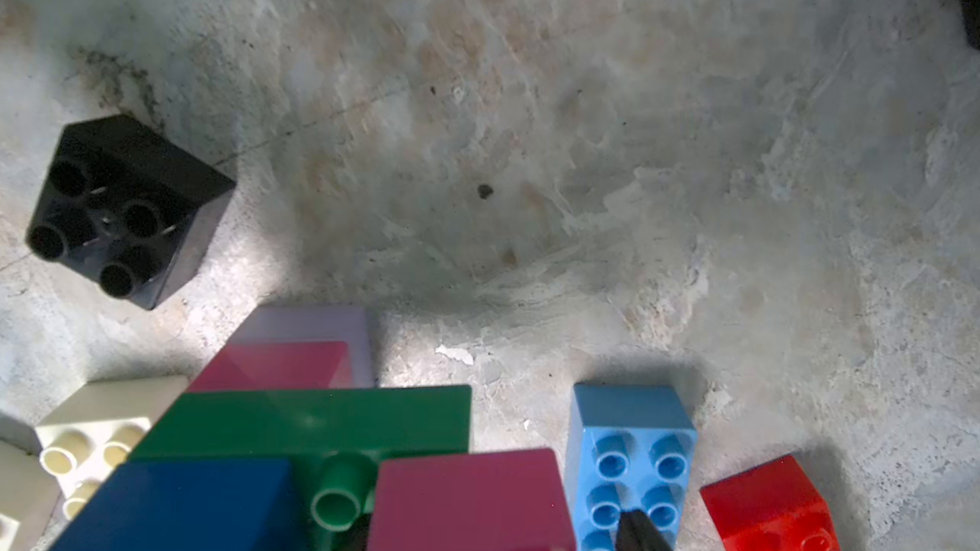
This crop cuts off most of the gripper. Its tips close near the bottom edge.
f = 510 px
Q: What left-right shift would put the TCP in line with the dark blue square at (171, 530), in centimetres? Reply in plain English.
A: Measured sideways from the fingers, the position of the dark blue square at (171, 530) is 5.1 centimetres to the left.
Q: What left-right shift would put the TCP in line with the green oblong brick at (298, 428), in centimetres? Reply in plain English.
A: Measured sideways from the fingers, the position of the green oblong brick at (298, 428) is 3.8 centimetres to the left.
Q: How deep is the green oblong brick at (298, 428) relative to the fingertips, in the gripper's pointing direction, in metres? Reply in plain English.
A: Along the tool axis, the green oblong brick at (298, 428) sits beyond the tool tip by 0.011 metres.
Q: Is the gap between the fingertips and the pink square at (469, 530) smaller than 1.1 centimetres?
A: No
